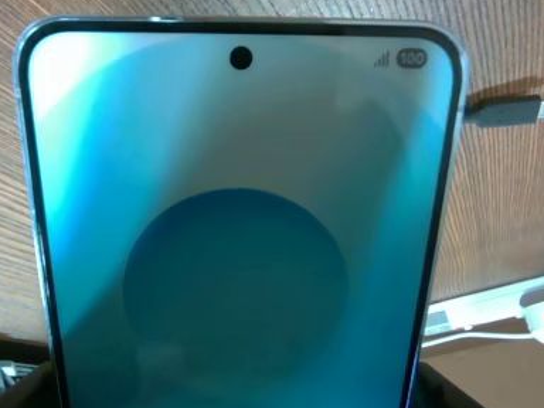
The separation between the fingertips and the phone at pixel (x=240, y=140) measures 5.3 centimeters.
